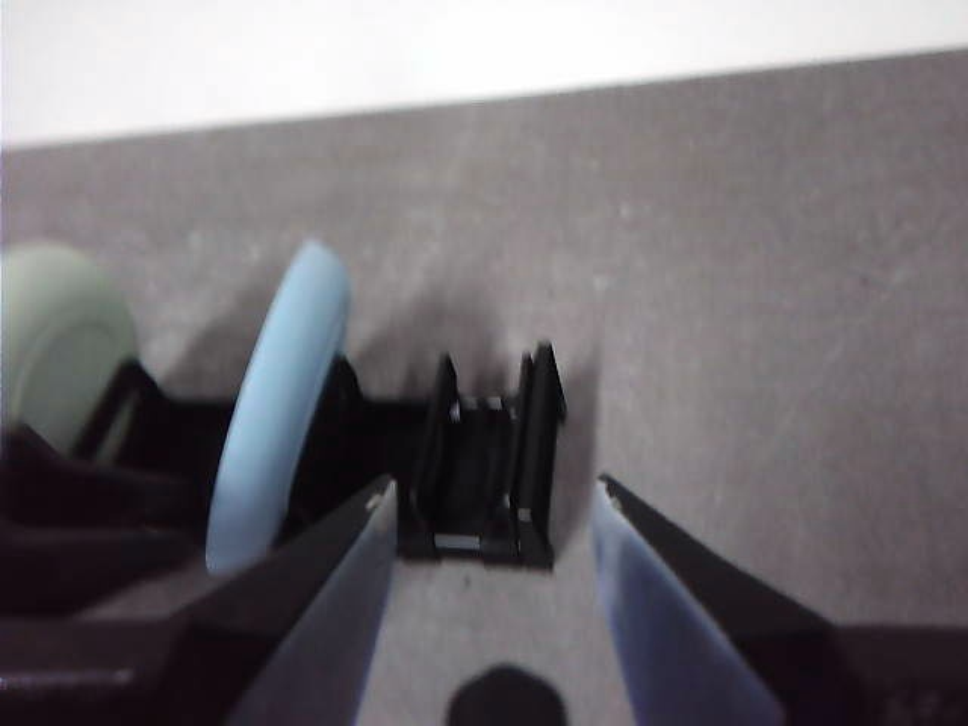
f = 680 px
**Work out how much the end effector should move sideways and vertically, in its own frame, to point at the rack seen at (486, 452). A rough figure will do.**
1 cm left / 15 cm down

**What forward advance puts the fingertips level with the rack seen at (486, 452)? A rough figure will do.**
29 cm

